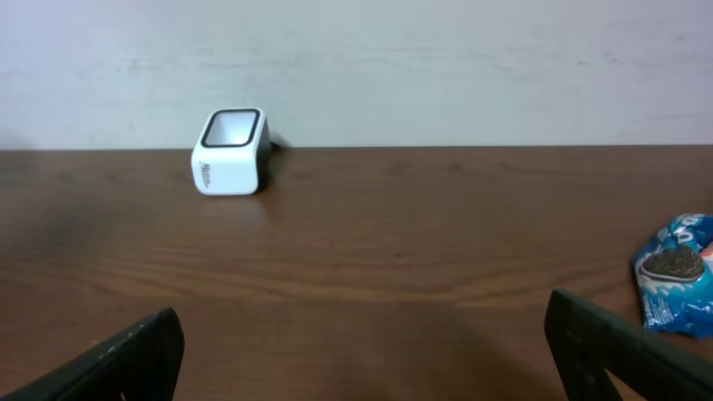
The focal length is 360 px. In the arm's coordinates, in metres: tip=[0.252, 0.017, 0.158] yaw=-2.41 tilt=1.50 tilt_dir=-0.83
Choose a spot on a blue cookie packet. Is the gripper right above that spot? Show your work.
Blue cookie packet: pixel (680, 273)
Where the gripper would land: below the picture
Offset right in the picture ≈ 0.255 m
Offset up in the picture ≈ 0.158 m
Picture right, in the arm's axes = (cos(yaw), sin(yaw)) = (cos(-2.41), sin(-2.41)) = (-0.744, -0.668)
Picture up, in the arm's axes = (-sin(yaw), cos(yaw)) = (0.668, -0.744)
Move = offset right × picture right + offset up × picture up = 0.255 × (-0.744, -0.668) + 0.158 × (0.668, -0.744) = (-0.084, -0.288) m
Target = tip + move = (0.252, 0.017) + (-0.084, -0.288) = (0.168, -0.271) m
Distance to move = √((-0.084)² + (-0.288)²) = 0.300 m
Lined up (within 0.02 m)? 0.300 ≥ 0.02, so no
